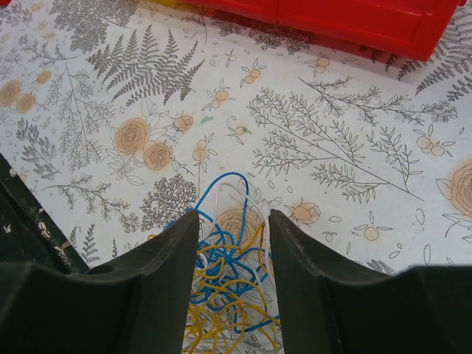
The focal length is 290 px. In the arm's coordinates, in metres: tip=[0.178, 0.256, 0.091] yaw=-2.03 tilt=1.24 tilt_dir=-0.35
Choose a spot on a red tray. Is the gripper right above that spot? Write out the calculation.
Red tray: pixel (403, 27)
Spot straight below the gripper: (264, 239)
Gap right in the image ≈ 0.110 m
Gap up in the image ≈ 0.134 m
Image right, in the arm's axes = (cos(yaw), sin(yaw)) = (cos(-2.03), sin(-2.03)) = (-0.443, -0.896)
Image up, in the arm's axes = (-sin(yaw), cos(yaw)) = (0.896, -0.443)
Move = gap right × image right + gap up × image up = 0.110 × (-0.443, -0.896) + 0.134 × (0.896, -0.443) = (0.071, -0.158) m
Goal = tip + move = (0.178, 0.256) + (0.071, -0.158) = (0.249, 0.098) m
Distance to move = √(0.071² + (-0.158)²) = 0.173 m
Lined up (within 0.02 m)? 0.173 ≥ 0.02, so no
